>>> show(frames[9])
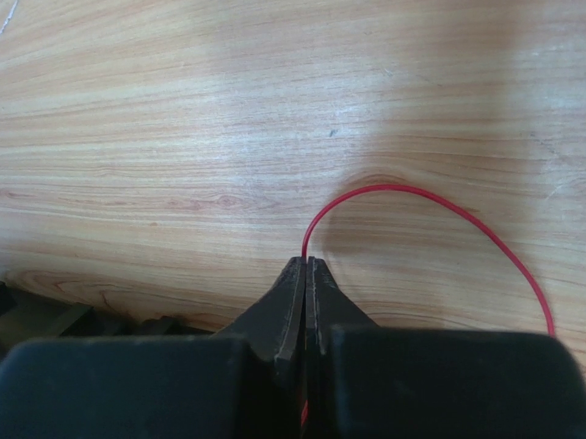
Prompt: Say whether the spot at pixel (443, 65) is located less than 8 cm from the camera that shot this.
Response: No

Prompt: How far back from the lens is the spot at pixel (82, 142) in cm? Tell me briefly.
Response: About 17.8 cm.

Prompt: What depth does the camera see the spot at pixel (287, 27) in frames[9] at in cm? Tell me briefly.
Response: Approximately 11.7 cm.

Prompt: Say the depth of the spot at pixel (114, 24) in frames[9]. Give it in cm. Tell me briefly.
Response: About 13.9 cm from the camera.

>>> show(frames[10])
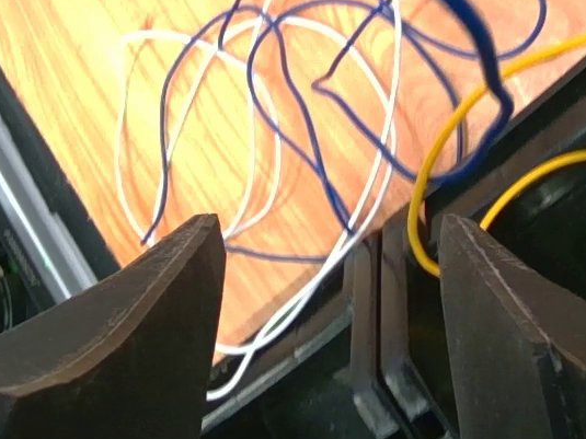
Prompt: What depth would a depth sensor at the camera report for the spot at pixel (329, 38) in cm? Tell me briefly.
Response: Around 26.0 cm.

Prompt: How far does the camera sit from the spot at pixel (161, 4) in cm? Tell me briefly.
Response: Looks like 30.3 cm.

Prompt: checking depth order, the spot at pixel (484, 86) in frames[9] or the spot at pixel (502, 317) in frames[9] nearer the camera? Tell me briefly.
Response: Looks like the spot at pixel (484, 86) in frames[9].

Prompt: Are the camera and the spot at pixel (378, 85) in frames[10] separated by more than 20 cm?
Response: Yes

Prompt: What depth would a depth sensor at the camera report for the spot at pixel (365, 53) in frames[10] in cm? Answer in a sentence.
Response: I'd say 25.4 cm.

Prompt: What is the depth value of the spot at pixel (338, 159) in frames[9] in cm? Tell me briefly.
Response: 13.3 cm from the camera.

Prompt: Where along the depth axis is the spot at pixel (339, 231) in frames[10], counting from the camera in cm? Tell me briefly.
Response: 27.0 cm from the camera.

